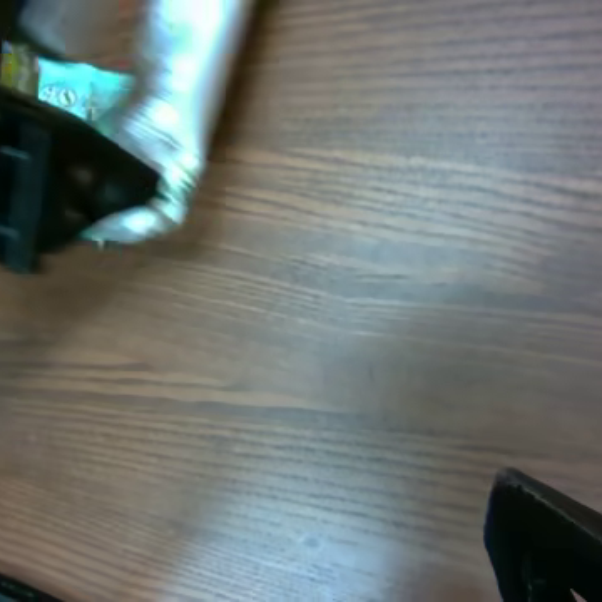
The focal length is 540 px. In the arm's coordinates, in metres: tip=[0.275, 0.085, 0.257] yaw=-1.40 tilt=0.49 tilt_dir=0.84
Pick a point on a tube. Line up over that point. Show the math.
Tube: at (176, 101)
Spot straight below the gripper: (355, 335)
Offset right in the image: about -0.101 m
Offset up in the image: about 0.140 m
Image right, in the arm's axes = (cos(yaw), sin(yaw)) = (cos(-1.40), sin(-1.40)) = (0.170, -0.985)
Image up, in the arm's axes = (-sin(yaw), cos(yaw)) = (0.985, 0.170)
Move = offset right * image right + offset up * image up = -0.101 * (0.170, -0.985) + 0.140 * (0.985, 0.170) = (0.121, 0.123) m
Goal = tip + move = (0.275, 0.085) + (0.121, 0.123) = (0.396, 0.208) m
Distance to move = sqrt(0.121^2 + 0.123^2) = 0.173 m
Lined up to begin with (within 0.02 m)? 0.173 >= 0.02, so no
